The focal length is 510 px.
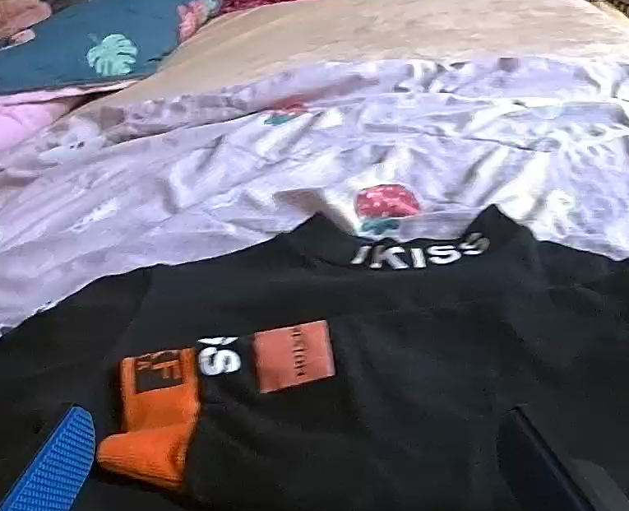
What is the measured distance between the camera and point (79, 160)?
0.586 metres

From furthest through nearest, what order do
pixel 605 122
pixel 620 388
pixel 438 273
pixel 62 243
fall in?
pixel 605 122
pixel 62 243
pixel 438 273
pixel 620 388

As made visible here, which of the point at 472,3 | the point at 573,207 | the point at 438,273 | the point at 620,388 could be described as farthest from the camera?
the point at 472,3

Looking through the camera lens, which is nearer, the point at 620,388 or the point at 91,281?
the point at 620,388

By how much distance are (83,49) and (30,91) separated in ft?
0.482

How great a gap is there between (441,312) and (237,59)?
2.679 ft

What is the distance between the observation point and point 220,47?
1071 mm

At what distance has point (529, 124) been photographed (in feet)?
1.632

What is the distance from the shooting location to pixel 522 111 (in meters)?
0.526

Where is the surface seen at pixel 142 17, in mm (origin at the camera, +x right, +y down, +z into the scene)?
(-385, -543, 1009)

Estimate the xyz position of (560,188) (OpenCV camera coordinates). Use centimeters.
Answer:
(21.1, -5.8, 39.5)

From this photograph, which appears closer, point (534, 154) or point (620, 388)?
point (620, 388)

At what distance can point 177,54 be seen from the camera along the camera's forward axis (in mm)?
1132

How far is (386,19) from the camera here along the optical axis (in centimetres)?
106.1

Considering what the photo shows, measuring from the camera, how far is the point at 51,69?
0.839m

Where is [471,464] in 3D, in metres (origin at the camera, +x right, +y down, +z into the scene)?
(0.074, 0.097, 0.214)

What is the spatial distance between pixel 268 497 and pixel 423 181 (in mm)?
312

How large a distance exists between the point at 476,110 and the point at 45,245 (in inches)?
18.97

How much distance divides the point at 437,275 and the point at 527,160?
20.1cm

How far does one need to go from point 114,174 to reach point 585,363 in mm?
501

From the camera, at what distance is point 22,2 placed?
44.89 inches

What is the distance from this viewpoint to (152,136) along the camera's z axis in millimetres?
601

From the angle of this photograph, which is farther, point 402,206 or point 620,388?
point 402,206
